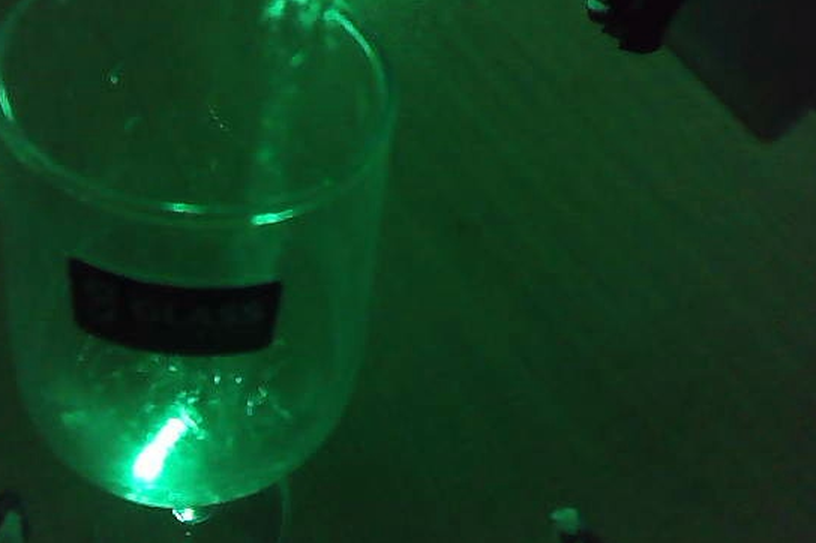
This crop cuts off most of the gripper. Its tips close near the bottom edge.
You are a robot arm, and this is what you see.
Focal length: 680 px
side-to-side offset of the dark label from fingertips
0.018 m left
Guess how far the dark label is from the lens.
0.092 m
